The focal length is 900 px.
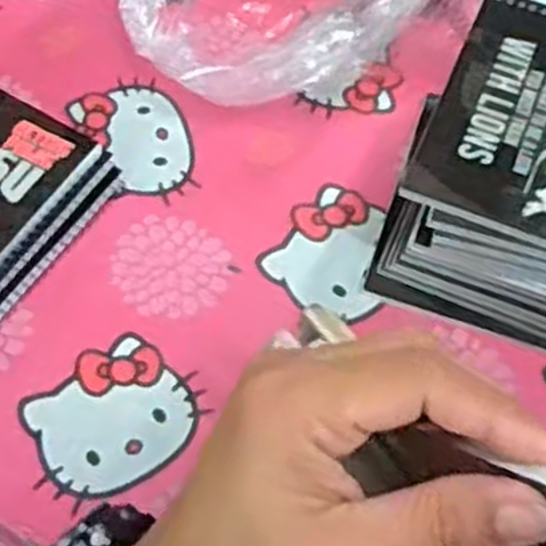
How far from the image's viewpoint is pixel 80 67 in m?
0.569

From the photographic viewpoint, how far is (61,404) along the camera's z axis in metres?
0.467

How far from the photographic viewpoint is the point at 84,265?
50.3 centimetres

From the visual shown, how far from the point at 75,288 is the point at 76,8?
21.7cm

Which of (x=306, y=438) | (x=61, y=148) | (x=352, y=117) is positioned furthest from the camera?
(x=352, y=117)

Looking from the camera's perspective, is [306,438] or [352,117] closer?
[306,438]

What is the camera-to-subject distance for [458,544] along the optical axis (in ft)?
0.762

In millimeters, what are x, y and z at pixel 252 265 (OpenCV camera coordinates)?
(-12, -5, 510)

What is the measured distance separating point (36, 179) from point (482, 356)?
0.260 metres

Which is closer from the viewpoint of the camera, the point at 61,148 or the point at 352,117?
the point at 61,148

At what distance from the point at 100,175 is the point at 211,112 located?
9.2cm

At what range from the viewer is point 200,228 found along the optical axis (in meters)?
0.518

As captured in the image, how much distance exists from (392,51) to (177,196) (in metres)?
0.175

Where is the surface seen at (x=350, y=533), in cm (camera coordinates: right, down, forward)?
(1.9, 6.4, 23.4)

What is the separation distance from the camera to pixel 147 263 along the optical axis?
50.5 centimetres

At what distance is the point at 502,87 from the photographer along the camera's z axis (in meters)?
0.471

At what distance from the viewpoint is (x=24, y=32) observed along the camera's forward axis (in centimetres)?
58.5

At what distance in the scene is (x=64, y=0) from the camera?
1.971ft

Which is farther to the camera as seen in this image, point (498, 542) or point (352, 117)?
point (352, 117)

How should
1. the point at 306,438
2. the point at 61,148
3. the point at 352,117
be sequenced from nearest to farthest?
the point at 306,438 → the point at 61,148 → the point at 352,117

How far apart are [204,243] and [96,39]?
0.175 m

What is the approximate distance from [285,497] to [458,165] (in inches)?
10.17

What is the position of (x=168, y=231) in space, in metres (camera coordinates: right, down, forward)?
(-0.060, -0.025, 0.515)
